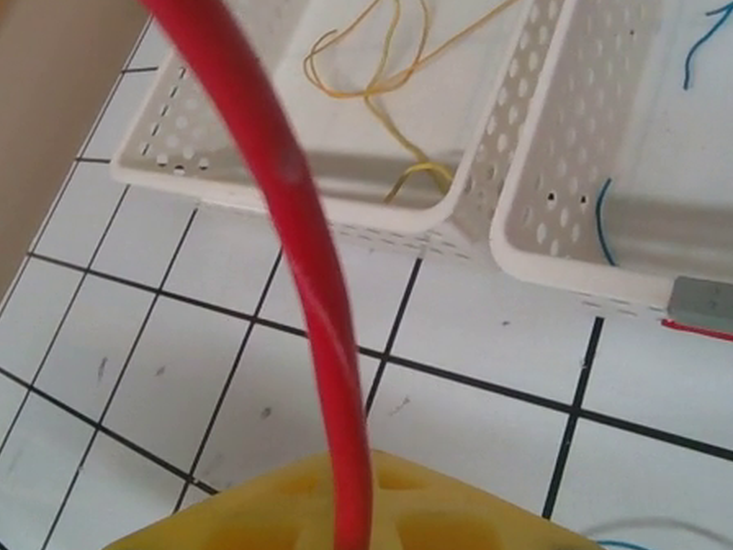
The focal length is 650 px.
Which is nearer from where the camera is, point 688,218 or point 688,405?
point 688,405

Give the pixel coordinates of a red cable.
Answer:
(300, 223)

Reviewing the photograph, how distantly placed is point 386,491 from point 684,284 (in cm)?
15.3

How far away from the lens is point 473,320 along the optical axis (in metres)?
0.323

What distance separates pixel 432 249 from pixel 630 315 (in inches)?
3.77

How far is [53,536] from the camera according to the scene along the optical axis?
1.369ft

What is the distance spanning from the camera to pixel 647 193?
0.299 meters

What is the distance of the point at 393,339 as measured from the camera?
343 millimetres

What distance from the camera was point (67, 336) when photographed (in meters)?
0.495

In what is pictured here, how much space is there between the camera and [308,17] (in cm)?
49.0

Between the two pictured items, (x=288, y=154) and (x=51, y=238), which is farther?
(x=51, y=238)

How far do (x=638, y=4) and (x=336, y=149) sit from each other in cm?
19.0

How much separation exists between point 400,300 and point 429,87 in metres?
0.137

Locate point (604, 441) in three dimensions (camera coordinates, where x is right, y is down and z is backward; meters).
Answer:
(0.097, 0.068, -0.272)

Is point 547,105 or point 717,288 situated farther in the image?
point 547,105

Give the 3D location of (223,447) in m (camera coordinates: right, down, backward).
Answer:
(-0.083, 0.099, -0.373)

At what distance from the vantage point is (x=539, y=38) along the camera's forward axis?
0.276 m

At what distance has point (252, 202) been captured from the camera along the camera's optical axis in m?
0.323
